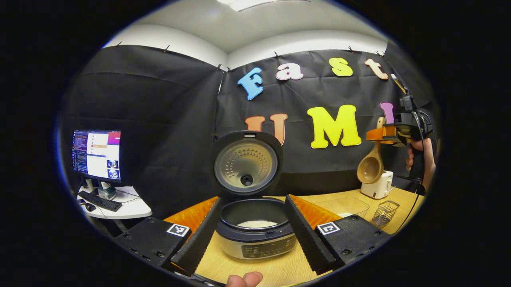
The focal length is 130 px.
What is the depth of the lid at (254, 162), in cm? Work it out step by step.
Actual span ≈ 20.6 cm
Endpoints: (212, 162), (282, 162)
Span in pixels = 282 - 212 = 70 px
Depth = focal length × actual span / span in pixels = 130 × 20.6 / 70 = 38.3 cm
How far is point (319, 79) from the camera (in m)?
0.681
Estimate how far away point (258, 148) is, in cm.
35.2
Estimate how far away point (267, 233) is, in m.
0.184
